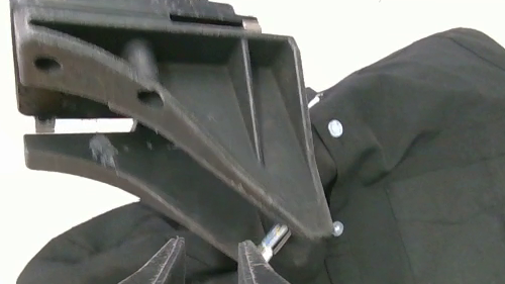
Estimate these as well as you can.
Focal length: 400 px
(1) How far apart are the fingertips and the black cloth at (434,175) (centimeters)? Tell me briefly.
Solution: 25.3 cm, roughly.
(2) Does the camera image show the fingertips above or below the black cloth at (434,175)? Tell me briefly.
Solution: In the camera image, the fingertips are below the black cloth at (434,175).
